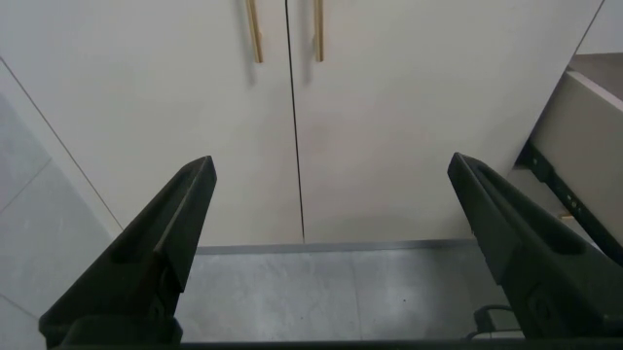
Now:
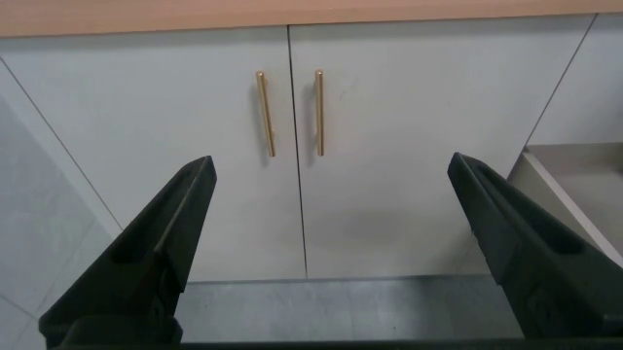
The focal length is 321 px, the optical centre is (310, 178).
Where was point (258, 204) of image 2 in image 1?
[245, 140]
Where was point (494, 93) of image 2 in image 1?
out of view
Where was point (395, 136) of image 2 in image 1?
[411, 40]
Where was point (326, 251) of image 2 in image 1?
[326, 207]
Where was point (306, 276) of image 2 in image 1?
[303, 241]
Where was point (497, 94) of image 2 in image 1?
out of view
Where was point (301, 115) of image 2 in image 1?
[294, 4]
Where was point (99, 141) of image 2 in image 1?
[43, 43]
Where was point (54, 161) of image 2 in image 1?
out of view
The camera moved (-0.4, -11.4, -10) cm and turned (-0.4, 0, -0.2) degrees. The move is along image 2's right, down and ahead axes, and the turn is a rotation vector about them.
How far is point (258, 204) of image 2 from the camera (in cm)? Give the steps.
In image 1: (245, 140)
Lens distortion: small
With the camera's turn undone = (245, 140) rotated by (0.4, 0, 0.2) degrees = (245, 137)
Parallax in y = 137 - 204 = -67 px
Pixels from centre = 137 - 178 = -41 px
Depth = (focal length * move down - pixels from centre * move ahead) / parallax = (321 * (-11.4) - (-41) * (-10)) / (-67) = (-3659.4 - 410) / (-67) = -4069.4 / (-67) = 60.7 cm
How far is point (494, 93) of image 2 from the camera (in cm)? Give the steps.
In image 1: out of view, so can't triangulate
Estimated depth ≈ 46.0 cm
